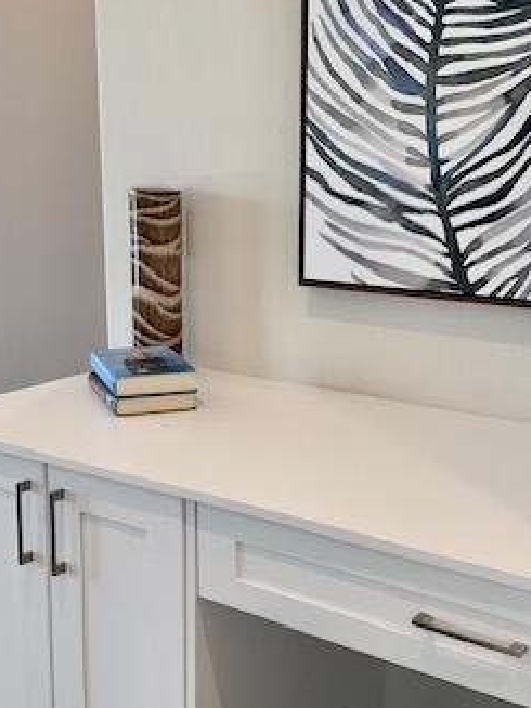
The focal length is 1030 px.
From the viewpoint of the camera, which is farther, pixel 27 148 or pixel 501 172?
pixel 27 148

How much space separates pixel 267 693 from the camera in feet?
5.87

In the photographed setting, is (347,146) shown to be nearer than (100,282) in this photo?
Yes

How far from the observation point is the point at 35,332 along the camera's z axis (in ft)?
11.6

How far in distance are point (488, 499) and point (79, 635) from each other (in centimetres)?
74

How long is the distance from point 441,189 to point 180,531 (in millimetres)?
749

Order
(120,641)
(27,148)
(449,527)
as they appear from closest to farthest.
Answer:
(449,527) < (120,641) < (27,148)

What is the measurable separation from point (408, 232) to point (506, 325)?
24 centimetres

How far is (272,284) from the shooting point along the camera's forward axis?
210 centimetres

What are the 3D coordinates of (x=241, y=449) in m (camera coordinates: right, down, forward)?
(-0.04, 0.16, 1.68)

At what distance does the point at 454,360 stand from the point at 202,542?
0.62 metres

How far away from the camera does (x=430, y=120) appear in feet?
5.92

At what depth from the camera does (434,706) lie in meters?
2.05

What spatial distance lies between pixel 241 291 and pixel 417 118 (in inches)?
21.2

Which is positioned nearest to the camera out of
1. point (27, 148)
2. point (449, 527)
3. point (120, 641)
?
point (449, 527)

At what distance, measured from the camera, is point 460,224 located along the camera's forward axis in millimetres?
1806

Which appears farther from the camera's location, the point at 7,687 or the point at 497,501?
the point at 7,687

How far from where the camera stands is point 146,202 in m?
2.08

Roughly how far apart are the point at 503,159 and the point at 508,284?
21 centimetres

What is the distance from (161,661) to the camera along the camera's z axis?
5.43 ft

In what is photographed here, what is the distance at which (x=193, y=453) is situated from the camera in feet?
5.44

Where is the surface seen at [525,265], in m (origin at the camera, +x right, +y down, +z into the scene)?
(0.44, -0.15, 1.75)

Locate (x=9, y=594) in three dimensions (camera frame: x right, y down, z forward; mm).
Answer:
(-457, 429, 1831)
